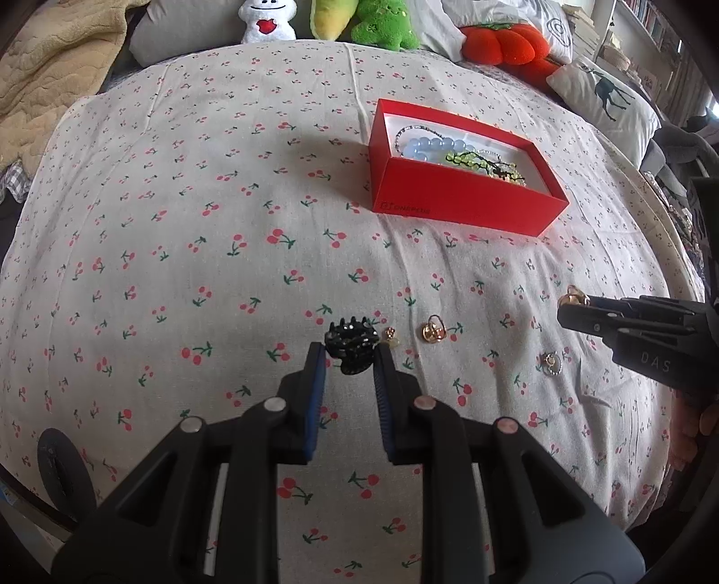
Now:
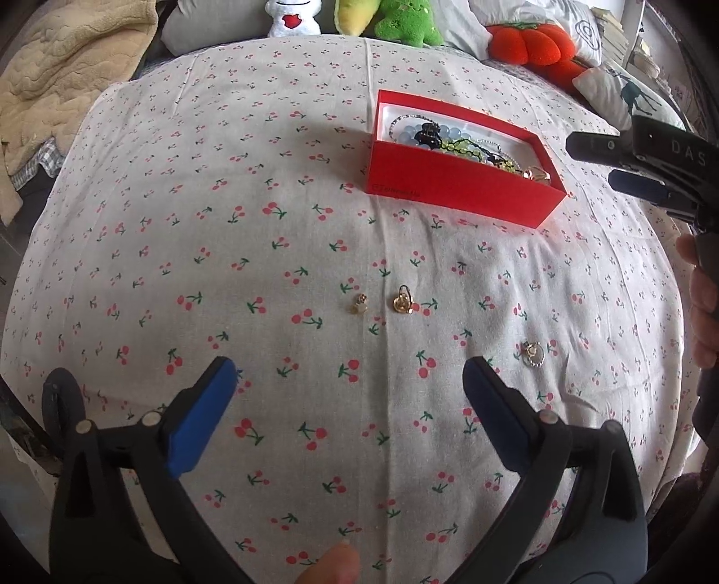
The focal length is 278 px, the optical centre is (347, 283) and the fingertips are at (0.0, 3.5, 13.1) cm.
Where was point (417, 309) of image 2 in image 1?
[444, 335]
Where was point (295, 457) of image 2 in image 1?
[351, 507]
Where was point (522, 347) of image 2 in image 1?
[542, 358]
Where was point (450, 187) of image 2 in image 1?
[460, 202]
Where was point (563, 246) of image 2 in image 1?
[563, 252]
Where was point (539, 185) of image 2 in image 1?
[542, 195]
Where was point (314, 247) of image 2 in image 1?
[333, 280]
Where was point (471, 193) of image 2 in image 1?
[480, 207]
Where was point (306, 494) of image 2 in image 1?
[368, 540]
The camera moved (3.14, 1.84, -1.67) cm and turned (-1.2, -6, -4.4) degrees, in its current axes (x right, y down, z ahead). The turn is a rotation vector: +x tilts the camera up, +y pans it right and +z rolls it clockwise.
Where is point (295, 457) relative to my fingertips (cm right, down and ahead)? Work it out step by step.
Match in image 1: (351, 507)
Lens distortion: too large to triangulate
Estimated depth ≈ 12.3 cm
Right of the camera ≈ -2.7 cm
Down from the camera ≈ 9.1 cm
Offset = (right, down, depth) - fingertips = (-2.7, 9.1, 12.3) - (0.0, 3.5, 13.1) = (-2.7, 5.6, -0.8) cm
Between the fingers? no
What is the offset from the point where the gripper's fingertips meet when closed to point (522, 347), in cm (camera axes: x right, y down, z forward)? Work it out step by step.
Match in image 1: (542, 358)
Lens distortion: too large to triangulate
Estimated depth ≈ 16.4 cm
Right of the camera ≈ 12.4 cm
Down from the camera ≈ 4.6 cm
Offset = (right, down, depth) - fingertips = (12.4, 4.6, 16.4) - (0.0, 3.5, 13.1) = (12.4, 1.1, 3.3) cm
Between the fingers? no
